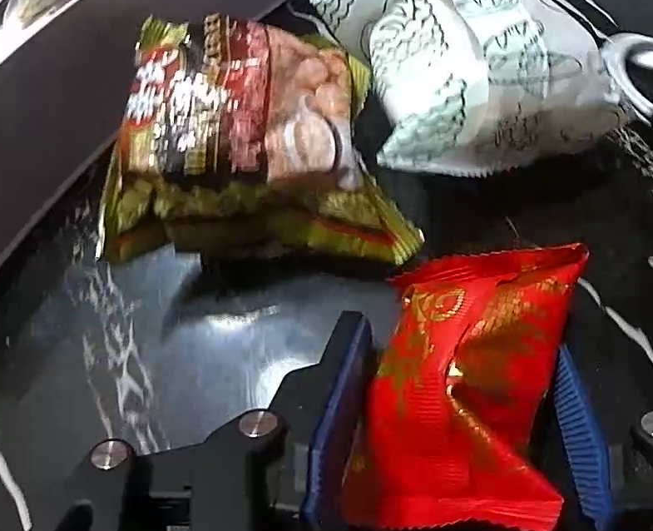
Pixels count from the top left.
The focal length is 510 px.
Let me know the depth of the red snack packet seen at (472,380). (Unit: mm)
91
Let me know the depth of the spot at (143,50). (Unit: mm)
126
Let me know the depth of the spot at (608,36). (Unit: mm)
182
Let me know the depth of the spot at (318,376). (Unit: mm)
94
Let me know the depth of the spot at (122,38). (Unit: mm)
158
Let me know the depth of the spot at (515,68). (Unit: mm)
113
